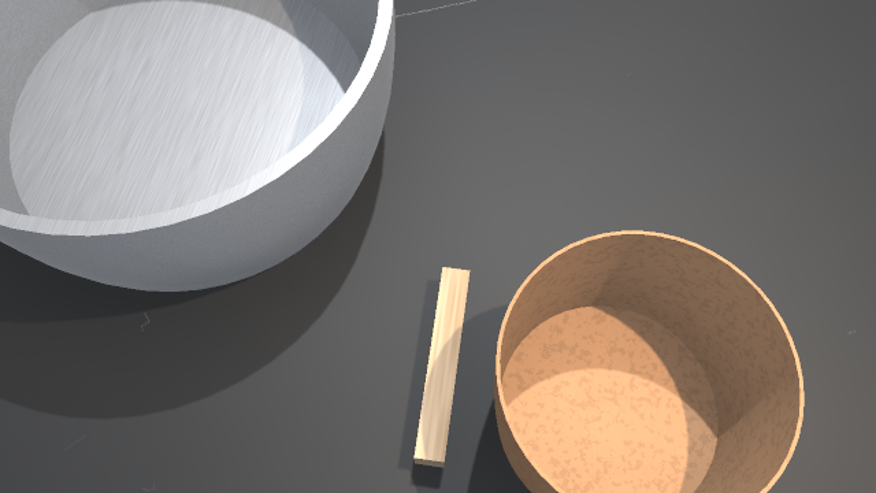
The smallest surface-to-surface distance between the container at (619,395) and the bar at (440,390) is 0.6 in.
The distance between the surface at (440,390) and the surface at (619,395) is 2.6 in.
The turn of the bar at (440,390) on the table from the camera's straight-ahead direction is 7 deg.
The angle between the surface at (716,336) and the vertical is 5 deg.
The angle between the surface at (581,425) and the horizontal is 0 deg.
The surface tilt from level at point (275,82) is 0 deg.
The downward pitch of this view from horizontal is 66 deg.
